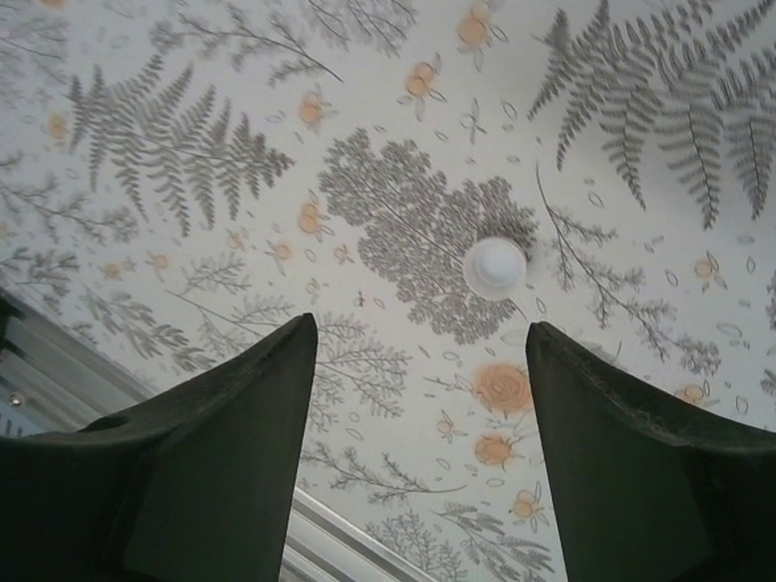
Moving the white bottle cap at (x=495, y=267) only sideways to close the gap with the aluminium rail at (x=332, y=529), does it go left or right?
left

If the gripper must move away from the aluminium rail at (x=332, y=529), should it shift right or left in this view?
right

